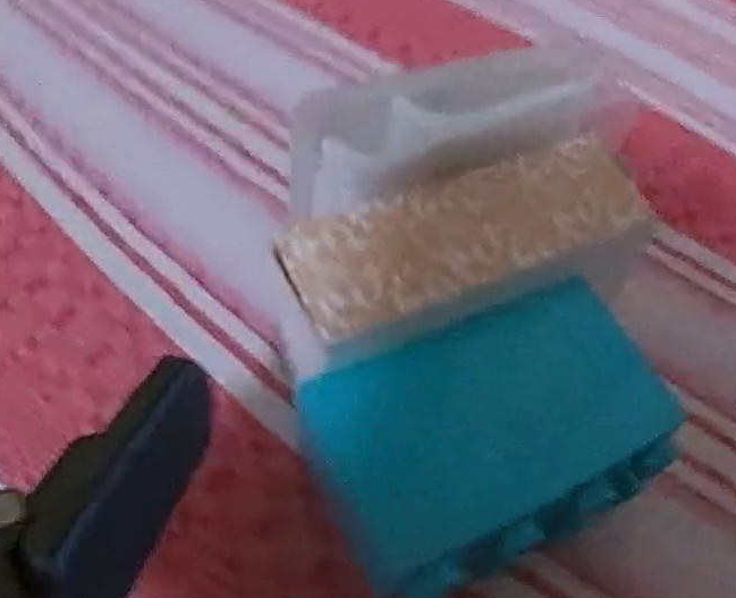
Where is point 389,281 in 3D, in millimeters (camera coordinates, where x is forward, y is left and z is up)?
(121, -4, 3)

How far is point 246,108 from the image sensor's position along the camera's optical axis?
20.6cm

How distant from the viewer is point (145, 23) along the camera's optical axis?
0.23 m

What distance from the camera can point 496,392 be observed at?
0.12 m

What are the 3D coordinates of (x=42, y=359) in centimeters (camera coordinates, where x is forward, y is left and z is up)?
(15.1, 7.7, -1.7)

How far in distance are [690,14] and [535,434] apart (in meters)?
0.25

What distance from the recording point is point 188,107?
20.4 cm

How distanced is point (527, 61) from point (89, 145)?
12.8cm

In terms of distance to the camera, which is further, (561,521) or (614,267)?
(614,267)

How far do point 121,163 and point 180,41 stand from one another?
0.06 metres

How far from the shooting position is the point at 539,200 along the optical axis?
0.13 meters

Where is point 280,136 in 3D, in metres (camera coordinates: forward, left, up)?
(0.200, 0.026, 0.047)

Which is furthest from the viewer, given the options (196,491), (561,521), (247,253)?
(247,253)

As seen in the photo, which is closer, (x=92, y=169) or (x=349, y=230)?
(x=349, y=230)

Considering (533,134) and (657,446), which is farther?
(533,134)

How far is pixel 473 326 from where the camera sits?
0.417 feet

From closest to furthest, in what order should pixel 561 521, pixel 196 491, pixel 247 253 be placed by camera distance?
1. pixel 561 521
2. pixel 196 491
3. pixel 247 253

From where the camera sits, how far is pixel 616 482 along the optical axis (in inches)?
4.75

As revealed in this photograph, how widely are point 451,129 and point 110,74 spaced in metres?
0.13

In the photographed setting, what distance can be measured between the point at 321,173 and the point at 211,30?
0.13m

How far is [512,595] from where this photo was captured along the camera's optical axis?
0.13 metres

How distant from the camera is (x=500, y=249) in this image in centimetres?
12.7

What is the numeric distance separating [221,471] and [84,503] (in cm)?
6.2
